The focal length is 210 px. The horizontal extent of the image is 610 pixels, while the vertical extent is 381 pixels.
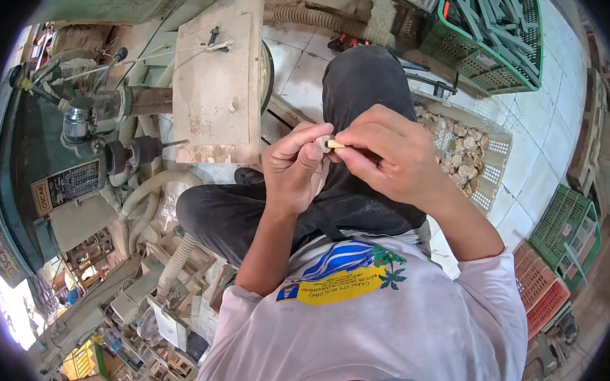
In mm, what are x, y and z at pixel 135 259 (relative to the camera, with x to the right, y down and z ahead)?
(-1699, 678, 1552)

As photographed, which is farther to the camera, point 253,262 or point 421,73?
point 421,73

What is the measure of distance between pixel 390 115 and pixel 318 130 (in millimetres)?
76

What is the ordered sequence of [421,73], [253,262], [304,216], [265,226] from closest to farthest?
[265,226] → [253,262] → [304,216] → [421,73]

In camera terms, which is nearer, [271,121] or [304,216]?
[304,216]

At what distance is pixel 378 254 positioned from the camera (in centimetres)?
29.4

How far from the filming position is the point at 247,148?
1.316 ft

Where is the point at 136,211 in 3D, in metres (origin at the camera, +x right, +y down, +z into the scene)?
(-1.334, 0.164, 1.302)

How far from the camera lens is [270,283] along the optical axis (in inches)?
13.73

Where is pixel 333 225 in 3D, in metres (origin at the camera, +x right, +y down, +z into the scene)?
(0.052, 0.063, 0.380)

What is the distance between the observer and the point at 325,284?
0.952 ft

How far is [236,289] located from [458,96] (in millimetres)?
987

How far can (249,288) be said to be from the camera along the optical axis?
356 mm

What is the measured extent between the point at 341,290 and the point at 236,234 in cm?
29.3

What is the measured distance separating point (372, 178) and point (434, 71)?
2.574 feet

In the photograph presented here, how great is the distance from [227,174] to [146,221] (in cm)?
99.5

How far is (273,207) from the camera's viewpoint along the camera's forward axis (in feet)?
0.896

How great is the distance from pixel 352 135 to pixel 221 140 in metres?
0.317

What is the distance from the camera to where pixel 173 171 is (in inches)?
44.30

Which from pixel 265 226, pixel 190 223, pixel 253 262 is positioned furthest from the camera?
pixel 190 223

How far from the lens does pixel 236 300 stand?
0.321m

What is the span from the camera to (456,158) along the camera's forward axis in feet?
2.281
